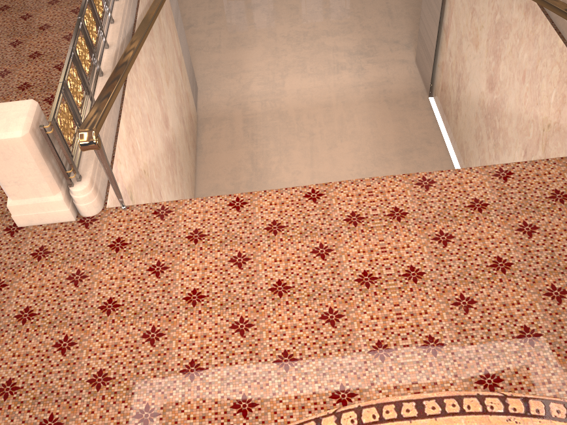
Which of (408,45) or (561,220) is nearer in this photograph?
(561,220)

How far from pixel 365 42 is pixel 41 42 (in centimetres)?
659

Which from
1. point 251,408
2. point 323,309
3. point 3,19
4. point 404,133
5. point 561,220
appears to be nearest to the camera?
point 251,408

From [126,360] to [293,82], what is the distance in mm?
7841

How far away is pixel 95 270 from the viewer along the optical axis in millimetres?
3973

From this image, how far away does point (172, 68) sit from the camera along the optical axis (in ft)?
26.8

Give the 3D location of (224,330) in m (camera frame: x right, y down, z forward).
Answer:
(-0.37, 0.74, 3.55)

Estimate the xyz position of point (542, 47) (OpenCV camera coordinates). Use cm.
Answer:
(249, -157, 578)

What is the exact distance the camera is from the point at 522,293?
3.56 m

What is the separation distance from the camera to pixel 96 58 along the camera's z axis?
508 centimetres

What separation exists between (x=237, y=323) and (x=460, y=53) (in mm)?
6177

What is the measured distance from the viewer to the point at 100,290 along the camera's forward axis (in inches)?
151

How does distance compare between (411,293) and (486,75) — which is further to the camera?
(486,75)

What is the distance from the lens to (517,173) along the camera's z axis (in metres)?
4.29

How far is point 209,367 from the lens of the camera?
11.1ft

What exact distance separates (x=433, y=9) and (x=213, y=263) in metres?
6.85

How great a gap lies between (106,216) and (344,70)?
7220 mm

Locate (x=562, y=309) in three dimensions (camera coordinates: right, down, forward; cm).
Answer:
(169, 59, 346)

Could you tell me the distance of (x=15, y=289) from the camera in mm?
3913

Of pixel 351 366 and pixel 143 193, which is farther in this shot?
pixel 143 193

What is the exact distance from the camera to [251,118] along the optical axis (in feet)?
32.5

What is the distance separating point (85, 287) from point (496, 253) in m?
2.77

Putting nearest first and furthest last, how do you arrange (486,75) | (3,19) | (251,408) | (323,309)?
(251,408)
(323,309)
(3,19)
(486,75)
